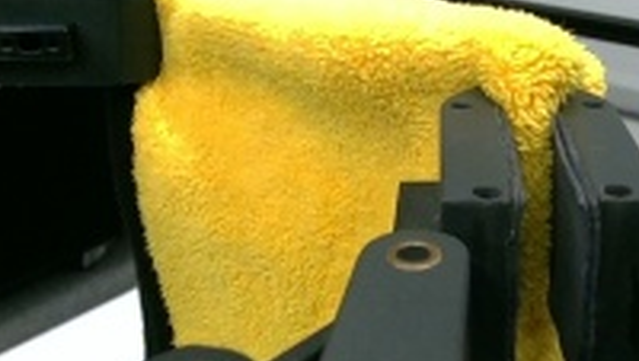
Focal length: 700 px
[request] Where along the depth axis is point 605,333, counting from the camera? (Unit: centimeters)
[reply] 8
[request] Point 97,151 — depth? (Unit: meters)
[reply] 1.78
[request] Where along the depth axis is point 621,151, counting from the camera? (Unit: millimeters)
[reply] 82
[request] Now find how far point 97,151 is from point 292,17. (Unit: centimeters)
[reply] 169
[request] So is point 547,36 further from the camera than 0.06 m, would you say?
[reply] Yes
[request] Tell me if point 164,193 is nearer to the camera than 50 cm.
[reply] Yes
